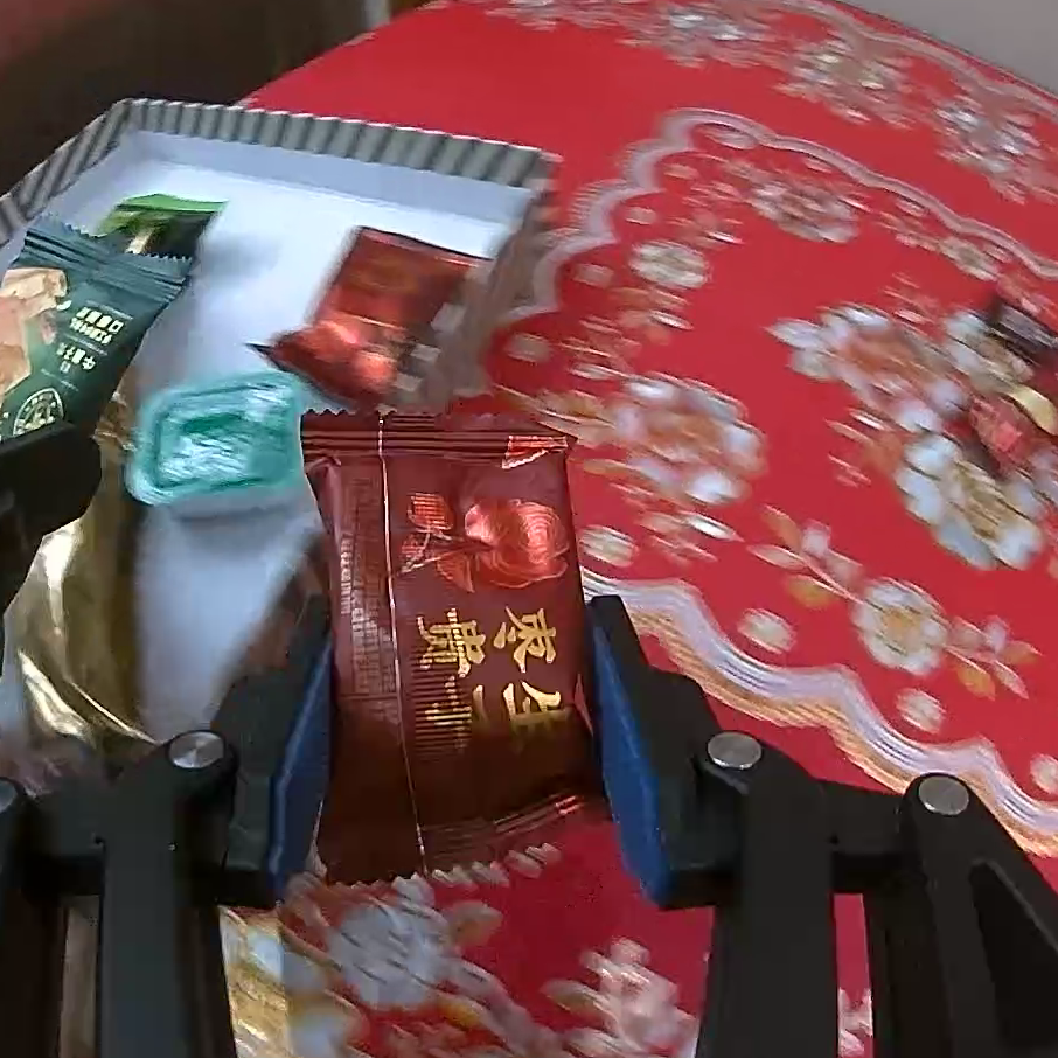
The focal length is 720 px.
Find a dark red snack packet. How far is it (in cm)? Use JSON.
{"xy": [461, 751], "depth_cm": 9.4}
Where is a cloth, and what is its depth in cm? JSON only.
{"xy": [793, 193], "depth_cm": 28.9}
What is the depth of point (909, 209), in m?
0.285
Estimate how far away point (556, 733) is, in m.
0.096
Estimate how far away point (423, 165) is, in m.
0.264
